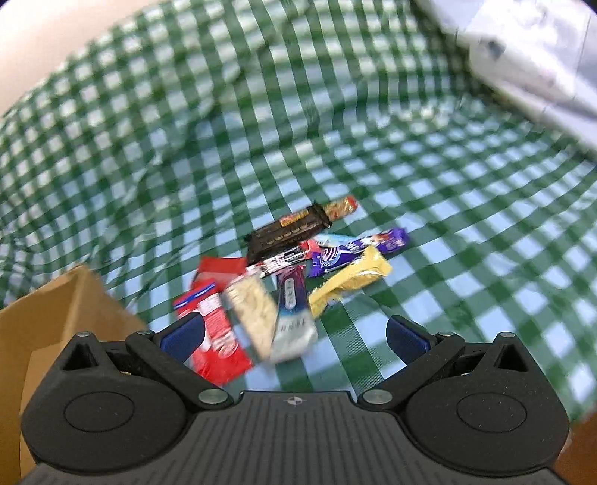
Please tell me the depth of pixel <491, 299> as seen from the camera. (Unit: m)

About 0.228 m.

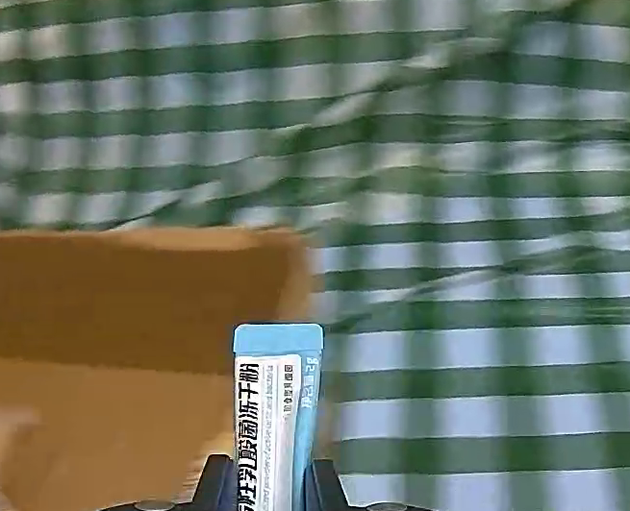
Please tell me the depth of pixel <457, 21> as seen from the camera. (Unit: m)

About 0.584 m.

